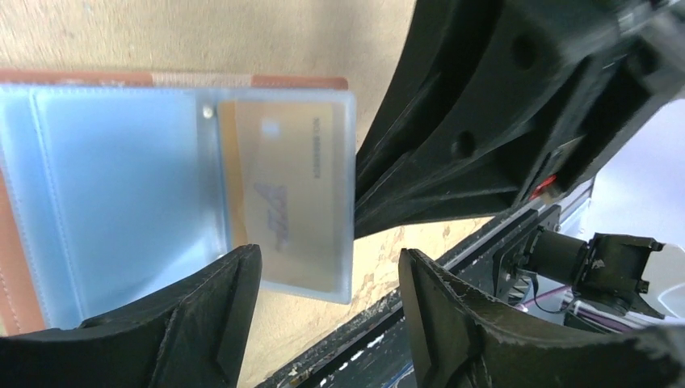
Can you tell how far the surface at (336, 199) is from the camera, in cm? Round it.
Approximately 15 cm.

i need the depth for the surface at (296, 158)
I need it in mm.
Approximately 148 mm.

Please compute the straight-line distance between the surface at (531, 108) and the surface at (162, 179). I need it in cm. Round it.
Approximately 14 cm.

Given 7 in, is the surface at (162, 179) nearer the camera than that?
Yes.

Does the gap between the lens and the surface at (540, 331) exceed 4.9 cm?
Yes.

